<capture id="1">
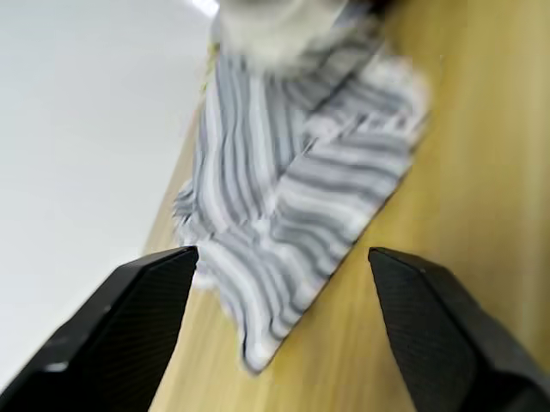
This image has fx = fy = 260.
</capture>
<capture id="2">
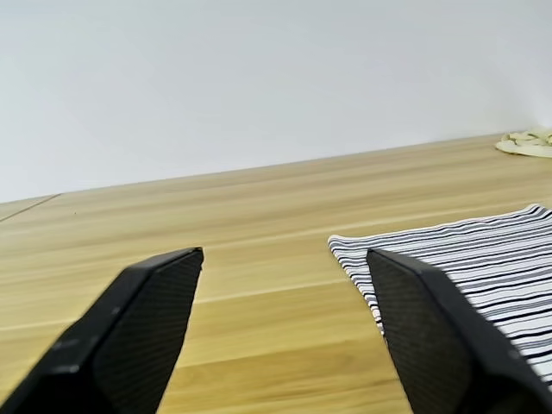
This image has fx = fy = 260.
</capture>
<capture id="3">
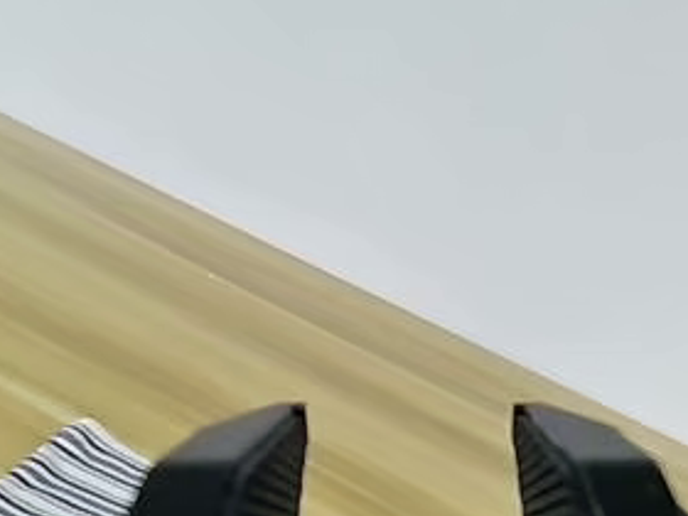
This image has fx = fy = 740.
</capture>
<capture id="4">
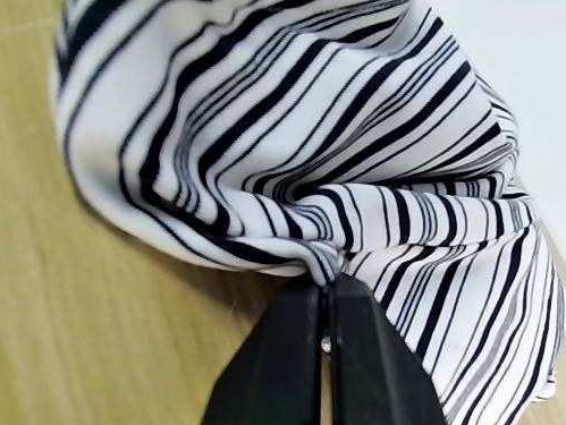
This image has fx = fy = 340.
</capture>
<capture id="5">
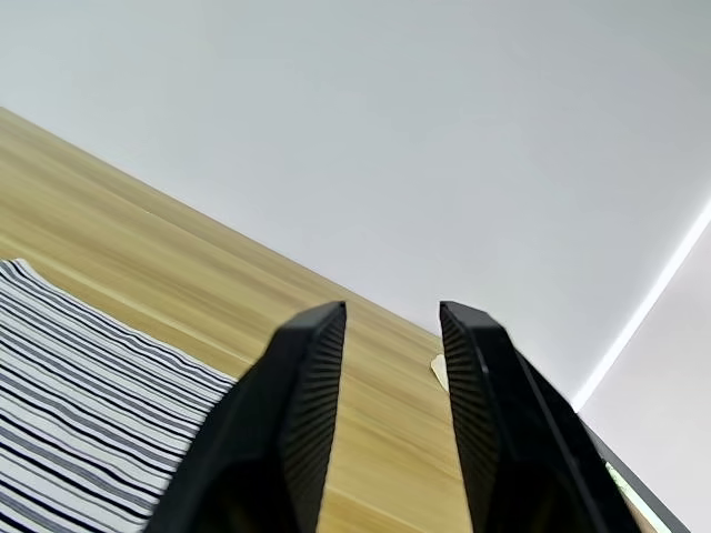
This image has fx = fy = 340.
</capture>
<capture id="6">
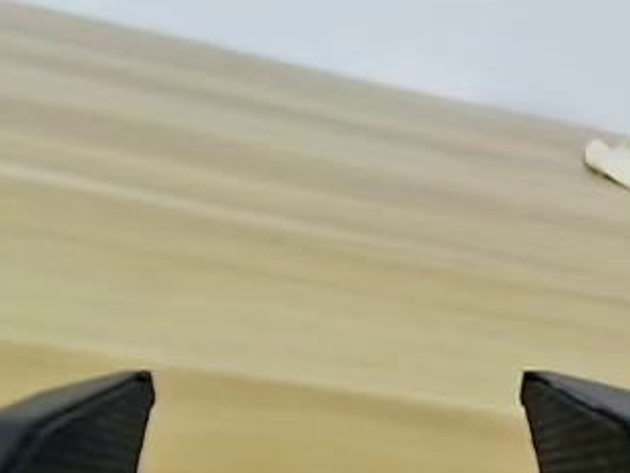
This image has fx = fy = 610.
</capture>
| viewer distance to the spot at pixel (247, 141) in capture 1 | 243 mm |
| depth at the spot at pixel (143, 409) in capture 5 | 252 mm |
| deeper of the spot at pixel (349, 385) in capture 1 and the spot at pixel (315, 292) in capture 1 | the spot at pixel (315, 292) in capture 1 |
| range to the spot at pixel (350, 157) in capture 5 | 675 mm |
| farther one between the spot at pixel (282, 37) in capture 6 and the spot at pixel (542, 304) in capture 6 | the spot at pixel (282, 37) in capture 6 |
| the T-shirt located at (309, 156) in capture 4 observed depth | 100 mm |
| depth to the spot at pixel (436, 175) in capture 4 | 127 mm |
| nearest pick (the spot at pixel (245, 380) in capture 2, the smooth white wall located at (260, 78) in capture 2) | the spot at pixel (245, 380) in capture 2 |
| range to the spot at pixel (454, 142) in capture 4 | 120 mm |
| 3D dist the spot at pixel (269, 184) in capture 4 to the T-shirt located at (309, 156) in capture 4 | 14 mm |
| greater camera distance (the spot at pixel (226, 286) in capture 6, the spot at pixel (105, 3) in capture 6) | the spot at pixel (105, 3) in capture 6 |
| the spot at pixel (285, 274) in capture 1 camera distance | 183 mm |
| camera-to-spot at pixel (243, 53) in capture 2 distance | 555 mm |
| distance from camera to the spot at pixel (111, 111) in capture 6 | 414 mm |
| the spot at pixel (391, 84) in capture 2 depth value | 614 mm |
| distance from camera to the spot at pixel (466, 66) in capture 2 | 616 mm |
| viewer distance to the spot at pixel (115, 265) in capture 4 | 87 mm |
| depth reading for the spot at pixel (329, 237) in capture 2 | 345 mm |
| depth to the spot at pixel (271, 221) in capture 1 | 211 mm |
